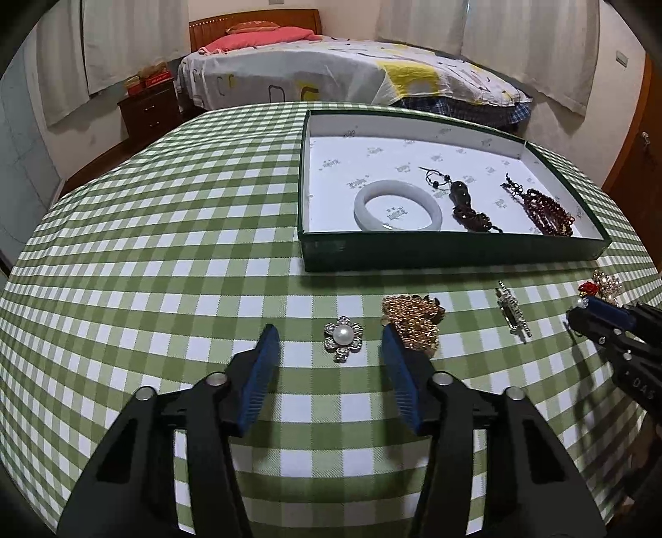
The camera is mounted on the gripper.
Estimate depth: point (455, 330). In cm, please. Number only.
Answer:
13.4
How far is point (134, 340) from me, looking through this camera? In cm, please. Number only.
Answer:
12.2
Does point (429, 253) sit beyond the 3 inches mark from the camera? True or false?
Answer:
true
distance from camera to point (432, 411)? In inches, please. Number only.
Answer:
2.5
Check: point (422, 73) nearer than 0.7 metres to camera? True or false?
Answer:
true
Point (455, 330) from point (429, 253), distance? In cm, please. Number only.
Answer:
4.9
